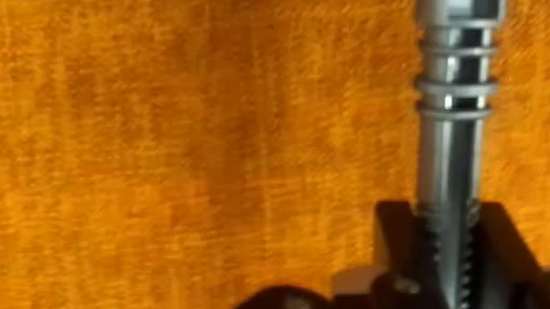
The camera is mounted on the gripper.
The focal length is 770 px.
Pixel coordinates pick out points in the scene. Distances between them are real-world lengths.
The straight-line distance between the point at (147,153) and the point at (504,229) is 107 mm.
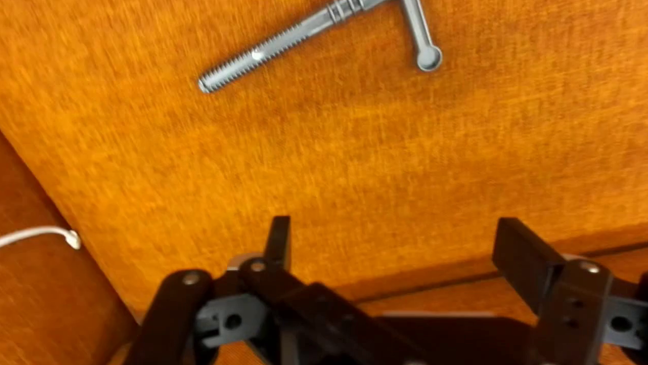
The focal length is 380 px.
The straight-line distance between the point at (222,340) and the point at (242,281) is 20 mm.
